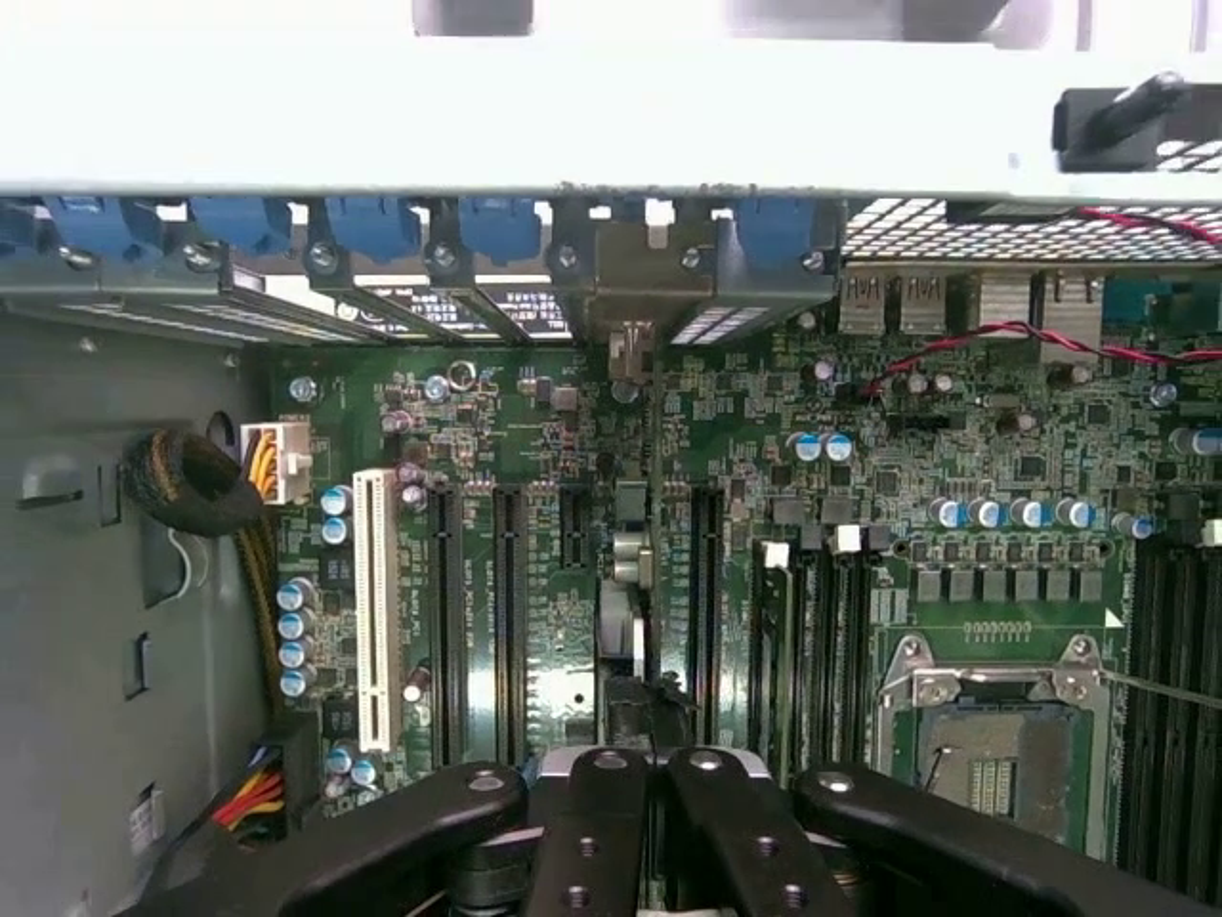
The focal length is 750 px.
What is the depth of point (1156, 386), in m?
0.235
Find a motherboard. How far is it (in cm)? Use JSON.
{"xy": [871, 564], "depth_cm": 22.7}
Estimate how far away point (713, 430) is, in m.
0.236
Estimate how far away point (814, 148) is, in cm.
8.3
